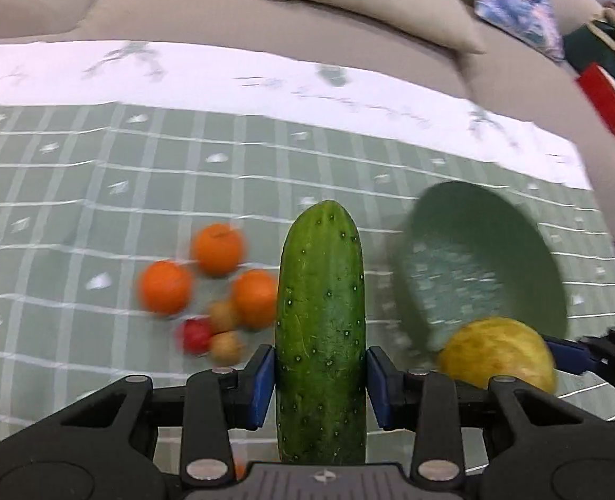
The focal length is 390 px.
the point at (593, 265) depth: 0.50 meters.
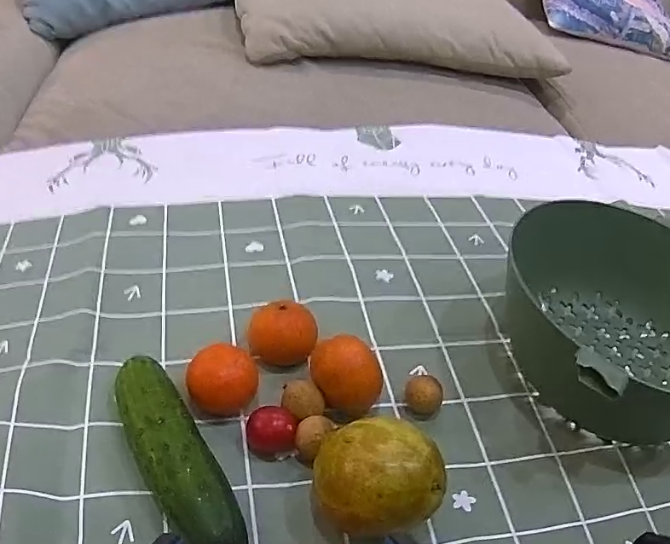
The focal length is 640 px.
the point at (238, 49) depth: 0.87 meters.
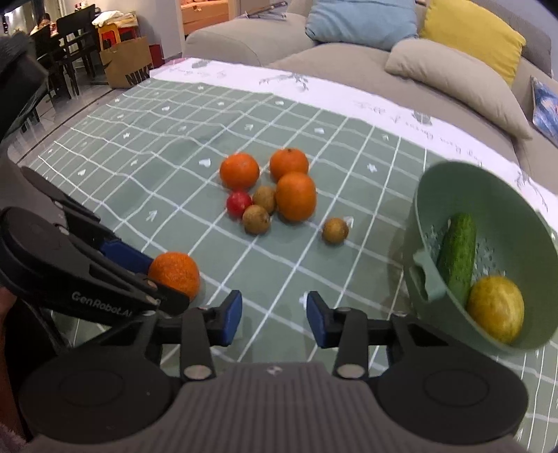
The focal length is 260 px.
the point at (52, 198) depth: 0.13 meters.
